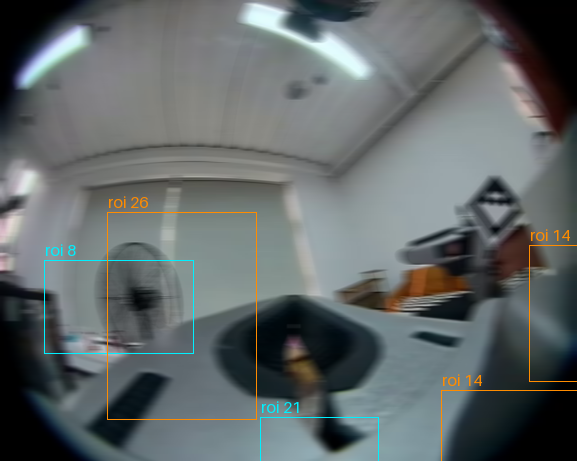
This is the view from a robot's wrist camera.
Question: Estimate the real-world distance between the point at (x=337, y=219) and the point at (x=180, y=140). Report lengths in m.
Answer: 2.70m

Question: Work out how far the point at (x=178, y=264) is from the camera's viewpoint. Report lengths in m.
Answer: 1.25m

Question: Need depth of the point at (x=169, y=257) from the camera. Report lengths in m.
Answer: 1.23m

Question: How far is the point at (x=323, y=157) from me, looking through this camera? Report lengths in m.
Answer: 2.38m

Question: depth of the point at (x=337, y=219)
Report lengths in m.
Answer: 2.30m

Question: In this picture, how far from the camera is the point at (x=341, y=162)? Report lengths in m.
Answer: 2.36m

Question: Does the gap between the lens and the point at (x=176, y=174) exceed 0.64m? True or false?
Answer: true

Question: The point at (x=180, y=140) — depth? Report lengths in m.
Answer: 1.37m

